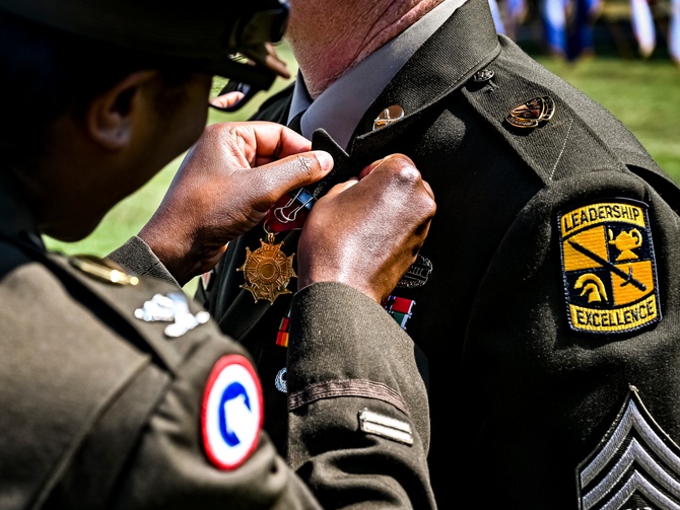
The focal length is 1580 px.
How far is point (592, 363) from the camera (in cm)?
81.4
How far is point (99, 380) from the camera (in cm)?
62.9
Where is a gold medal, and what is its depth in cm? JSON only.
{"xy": [267, 271], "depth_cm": 95.2}
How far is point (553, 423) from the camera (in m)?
0.823
